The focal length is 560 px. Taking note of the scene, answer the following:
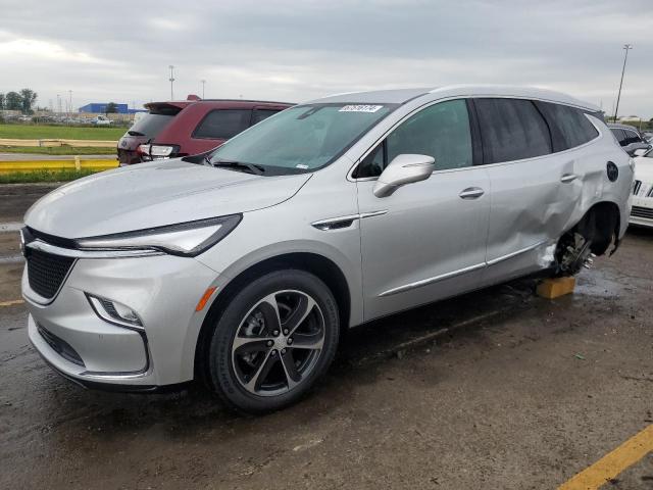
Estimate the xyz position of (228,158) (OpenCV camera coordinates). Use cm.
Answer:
(-66, -58, 376)

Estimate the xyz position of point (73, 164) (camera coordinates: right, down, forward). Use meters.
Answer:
(-6.23, -1.98, 13.76)

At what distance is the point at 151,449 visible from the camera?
2697 millimetres

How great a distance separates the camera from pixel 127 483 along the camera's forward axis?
245cm

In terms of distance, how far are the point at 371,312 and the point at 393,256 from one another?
36 cm

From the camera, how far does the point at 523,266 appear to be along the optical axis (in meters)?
4.28

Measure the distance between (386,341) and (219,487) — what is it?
6.13 ft

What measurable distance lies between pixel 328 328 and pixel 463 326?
5.37 ft

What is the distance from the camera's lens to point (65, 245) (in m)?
2.59

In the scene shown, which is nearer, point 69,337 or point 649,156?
point 69,337

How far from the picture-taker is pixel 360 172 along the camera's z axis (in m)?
3.20

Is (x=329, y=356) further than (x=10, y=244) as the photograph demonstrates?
No

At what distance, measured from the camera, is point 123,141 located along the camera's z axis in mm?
8961

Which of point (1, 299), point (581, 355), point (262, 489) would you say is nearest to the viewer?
point (262, 489)

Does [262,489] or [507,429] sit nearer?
[262,489]

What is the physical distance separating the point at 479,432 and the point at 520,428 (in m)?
0.23

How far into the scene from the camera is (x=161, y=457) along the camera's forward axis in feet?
8.63

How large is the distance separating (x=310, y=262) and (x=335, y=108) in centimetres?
139

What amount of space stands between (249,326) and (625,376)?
2.43 metres

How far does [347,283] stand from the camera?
10.2 feet

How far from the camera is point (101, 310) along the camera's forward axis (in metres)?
2.49

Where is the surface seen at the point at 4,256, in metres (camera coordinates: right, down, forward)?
(-3.53, 0.13, 6.11)

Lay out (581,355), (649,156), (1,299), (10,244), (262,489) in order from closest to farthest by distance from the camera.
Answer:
1. (262,489)
2. (581,355)
3. (1,299)
4. (10,244)
5. (649,156)
